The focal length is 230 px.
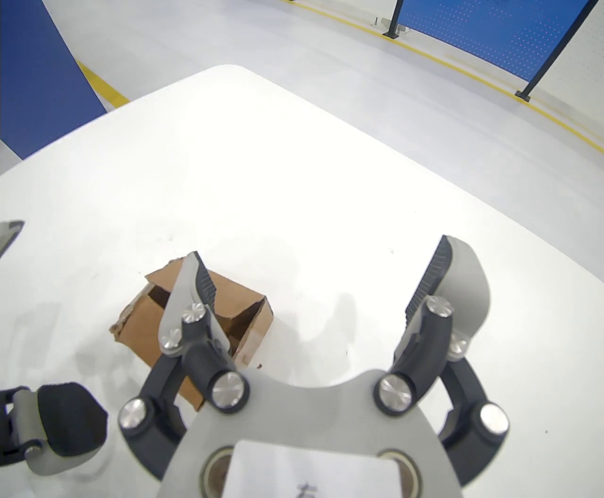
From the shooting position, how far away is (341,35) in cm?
227.6

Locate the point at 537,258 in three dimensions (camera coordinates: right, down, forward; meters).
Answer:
(0.330, 0.029, 0.324)

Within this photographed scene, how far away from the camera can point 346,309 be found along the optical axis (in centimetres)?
25.6

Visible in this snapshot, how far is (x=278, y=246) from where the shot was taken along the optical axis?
0.934 feet

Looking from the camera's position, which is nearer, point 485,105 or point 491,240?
point 491,240

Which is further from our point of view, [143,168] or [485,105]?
[485,105]

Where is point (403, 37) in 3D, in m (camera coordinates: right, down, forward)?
(1.026, -2.256, 2.453)

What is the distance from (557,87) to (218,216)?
3.05 metres

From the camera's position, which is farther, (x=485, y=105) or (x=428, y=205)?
(x=485, y=105)

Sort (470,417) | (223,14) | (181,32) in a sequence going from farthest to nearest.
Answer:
(223,14)
(181,32)
(470,417)

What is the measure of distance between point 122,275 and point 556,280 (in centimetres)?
56.5

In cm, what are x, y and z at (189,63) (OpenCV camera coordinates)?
(-96.9, -138.8, 170.4)

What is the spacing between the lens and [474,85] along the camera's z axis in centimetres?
203.8

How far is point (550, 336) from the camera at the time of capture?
10.54 inches

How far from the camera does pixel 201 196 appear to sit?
0.31m

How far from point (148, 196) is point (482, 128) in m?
2.18

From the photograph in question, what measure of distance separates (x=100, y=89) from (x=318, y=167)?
2080 mm

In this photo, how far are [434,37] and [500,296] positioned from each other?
303.4 cm

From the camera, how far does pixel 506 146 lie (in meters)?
1.60

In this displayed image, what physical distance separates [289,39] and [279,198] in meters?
2.56

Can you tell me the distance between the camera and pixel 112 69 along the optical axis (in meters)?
1.57

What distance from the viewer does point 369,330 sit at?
24.8 centimetres

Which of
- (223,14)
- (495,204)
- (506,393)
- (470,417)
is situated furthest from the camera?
(223,14)
